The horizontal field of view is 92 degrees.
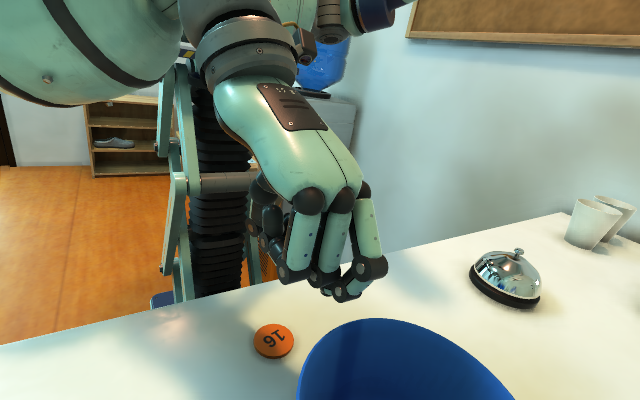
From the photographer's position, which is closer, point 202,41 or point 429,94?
point 202,41

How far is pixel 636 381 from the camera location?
307 millimetres

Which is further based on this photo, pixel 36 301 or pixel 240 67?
pixel 36 301

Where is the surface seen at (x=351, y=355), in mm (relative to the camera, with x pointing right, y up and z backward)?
(21, -102, -204)

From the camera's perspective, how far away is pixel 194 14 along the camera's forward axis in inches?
7.17

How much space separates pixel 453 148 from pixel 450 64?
0.269 m

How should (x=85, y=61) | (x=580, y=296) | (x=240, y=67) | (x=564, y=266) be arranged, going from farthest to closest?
1. (x=564, y=266)
2. (x=580, y=296)
3. (x=85, y=61)
4. (x=240, y=67)

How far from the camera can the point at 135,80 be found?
226 millimetres

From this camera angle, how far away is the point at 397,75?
1.187m

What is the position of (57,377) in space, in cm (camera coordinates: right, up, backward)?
(-18.6, -12.6, -22.0)

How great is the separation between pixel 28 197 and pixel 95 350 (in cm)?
251.8

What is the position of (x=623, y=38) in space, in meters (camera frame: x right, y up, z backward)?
(0.629, 0.335, -0.643)

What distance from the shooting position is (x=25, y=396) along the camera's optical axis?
0.206m

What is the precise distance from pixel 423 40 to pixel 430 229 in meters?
0.662

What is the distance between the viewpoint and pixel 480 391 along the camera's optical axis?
0.599ft

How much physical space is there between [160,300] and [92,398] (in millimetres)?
1093

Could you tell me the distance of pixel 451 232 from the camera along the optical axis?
1045 mm

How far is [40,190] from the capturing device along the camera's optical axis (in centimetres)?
215.6

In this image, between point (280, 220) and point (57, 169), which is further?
point (57, 169)

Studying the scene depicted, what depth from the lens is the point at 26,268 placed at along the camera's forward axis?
1481mm

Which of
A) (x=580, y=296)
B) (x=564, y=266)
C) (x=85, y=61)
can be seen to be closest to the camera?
(x=85, y=61)

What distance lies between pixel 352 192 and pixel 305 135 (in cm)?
4.1

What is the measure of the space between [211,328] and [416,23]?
3.817ft
